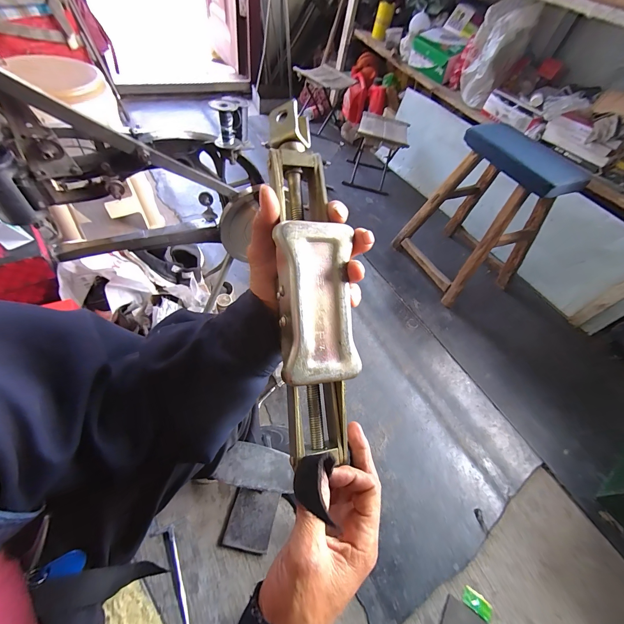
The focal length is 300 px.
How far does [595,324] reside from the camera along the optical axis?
3.373 feet

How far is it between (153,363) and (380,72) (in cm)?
188.4

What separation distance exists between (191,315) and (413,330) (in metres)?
0.84

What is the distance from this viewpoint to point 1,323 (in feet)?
0.79

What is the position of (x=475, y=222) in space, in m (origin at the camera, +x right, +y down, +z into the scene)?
(0.701, -0.382, 1.280)

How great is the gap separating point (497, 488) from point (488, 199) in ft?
3.41

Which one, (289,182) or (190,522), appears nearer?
(289,182)

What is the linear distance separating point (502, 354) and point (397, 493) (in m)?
0.57

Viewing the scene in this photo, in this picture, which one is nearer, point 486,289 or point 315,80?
point 486,289

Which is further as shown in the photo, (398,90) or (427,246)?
(398,90)

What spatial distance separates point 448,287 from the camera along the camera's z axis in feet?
3.44

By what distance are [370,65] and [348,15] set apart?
22.4cm

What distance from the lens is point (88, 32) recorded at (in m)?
1.22

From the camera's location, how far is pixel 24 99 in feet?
1.03

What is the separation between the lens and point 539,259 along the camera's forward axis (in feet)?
3.73

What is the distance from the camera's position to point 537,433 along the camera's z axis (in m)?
0.84

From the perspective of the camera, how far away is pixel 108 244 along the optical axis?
1.588 ft

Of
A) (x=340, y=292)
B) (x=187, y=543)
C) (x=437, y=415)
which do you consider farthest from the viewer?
(x=437, y=415)

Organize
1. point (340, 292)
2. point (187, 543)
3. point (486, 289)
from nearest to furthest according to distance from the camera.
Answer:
point (340, 292) < point (187, 543) < point (486, 289)

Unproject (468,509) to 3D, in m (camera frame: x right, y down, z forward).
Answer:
(0.381, 0.480, 0.714)

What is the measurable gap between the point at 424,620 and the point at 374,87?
1.92 meters

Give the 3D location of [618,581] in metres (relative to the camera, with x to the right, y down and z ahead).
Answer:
(0.701, 0.617, 0.667)

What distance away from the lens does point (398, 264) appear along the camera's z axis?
1.14 m
